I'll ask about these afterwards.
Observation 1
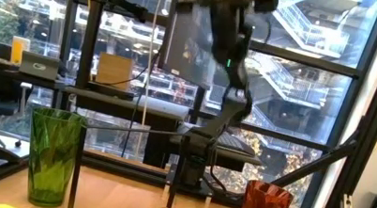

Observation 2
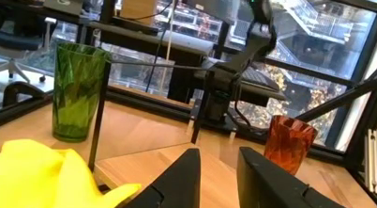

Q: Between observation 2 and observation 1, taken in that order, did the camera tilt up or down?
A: up
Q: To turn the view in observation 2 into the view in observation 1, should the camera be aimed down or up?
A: up
